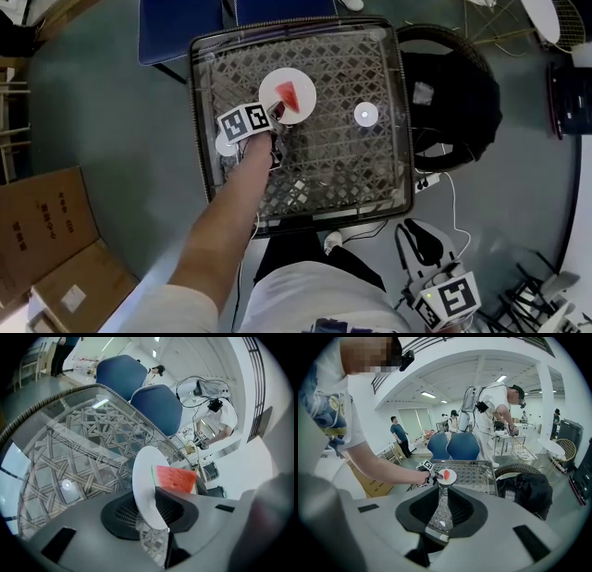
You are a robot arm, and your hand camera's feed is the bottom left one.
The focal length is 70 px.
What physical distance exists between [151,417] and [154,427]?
9.82 inches

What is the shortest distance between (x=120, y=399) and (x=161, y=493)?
0.280 metres

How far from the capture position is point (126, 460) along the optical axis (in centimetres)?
12.8

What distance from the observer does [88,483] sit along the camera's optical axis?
68 mm

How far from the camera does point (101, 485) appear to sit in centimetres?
8.0

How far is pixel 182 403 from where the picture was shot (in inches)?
19.14

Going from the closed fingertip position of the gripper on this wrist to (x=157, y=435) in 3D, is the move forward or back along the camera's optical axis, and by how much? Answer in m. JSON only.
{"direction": "forward", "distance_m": 0.156}

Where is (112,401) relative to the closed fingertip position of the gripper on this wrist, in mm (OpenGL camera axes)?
(-112, 208, -56)

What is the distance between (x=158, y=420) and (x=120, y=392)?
380mm

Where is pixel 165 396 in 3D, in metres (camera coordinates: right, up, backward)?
(0.125, 0.399, -0.400)

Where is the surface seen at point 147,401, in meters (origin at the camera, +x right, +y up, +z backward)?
(-0.007, 0.343, -0.393)

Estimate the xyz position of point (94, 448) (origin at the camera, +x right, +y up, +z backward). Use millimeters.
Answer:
(-83, 8, -93)

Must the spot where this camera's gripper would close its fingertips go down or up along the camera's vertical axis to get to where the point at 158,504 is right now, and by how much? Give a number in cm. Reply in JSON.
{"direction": "down", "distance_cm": 2.3}

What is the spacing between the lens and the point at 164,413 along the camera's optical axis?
0.454 metres

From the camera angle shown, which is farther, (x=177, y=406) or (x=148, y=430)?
(x=177, y=406)

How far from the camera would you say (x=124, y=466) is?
0.388 feet

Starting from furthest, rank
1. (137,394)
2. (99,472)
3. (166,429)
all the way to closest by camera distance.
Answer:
(166,429) > (137,394) > (99,472)

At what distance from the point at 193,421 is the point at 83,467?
797 millimetres

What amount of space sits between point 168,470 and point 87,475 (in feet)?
0.390

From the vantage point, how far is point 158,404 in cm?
41.8

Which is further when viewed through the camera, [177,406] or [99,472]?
[177,406]

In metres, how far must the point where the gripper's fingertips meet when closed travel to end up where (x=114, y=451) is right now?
0.089

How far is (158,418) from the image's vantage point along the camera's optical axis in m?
0.469

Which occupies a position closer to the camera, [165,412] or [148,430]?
[148,430]

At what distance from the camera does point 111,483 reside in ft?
0.296

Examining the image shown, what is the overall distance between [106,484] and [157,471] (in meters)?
0.081

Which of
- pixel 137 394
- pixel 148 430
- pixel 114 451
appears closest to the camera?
pixel 114 451
